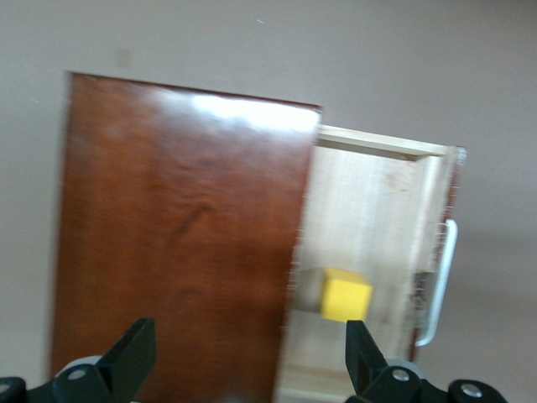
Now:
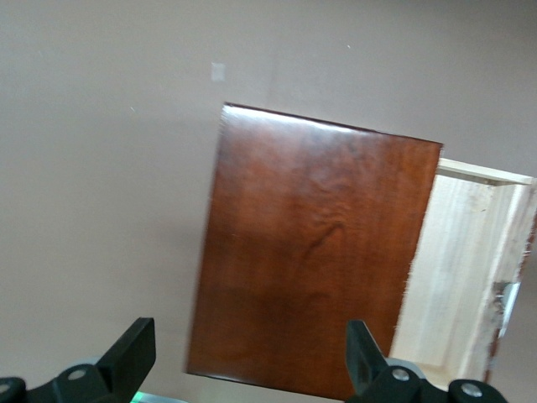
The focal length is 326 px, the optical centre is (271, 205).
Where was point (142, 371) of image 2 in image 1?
on the gripper
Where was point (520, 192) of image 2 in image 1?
[435, 165]
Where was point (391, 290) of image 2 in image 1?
[273, 283]
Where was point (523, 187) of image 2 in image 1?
[438, 159]
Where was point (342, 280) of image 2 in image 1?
[215, 272]
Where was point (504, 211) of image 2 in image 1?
[421, 190]
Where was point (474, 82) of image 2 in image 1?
[402, 53]
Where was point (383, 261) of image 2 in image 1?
[261, 249]
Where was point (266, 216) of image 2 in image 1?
[123, 199]
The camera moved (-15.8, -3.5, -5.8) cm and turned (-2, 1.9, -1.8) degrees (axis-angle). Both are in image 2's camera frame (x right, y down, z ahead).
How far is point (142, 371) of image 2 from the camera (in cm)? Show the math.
In image 1: it moves with the camera, so can't triangulate
Estimated depth ≈ 13.6 cm
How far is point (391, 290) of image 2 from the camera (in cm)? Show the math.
In image 1: (273, 283)
Lens distortion: small
With the camera's turn undone = (273, 283) rotated by (2, -1.9, 1.8) degrees = (260, 271)
Disparity in x = 260 − 391 = -131 px
Pixels from centre = 260 − 271 = -11 px
Depth = (focal length × move right − pixels from centre × move ahead) / disparity = (326 × (-15.8) − (-11) × (-5.8)) / (-131) = (-5150.8 − 63.8) / (-131) = -5214.6 / (-131) = 39.8 cm
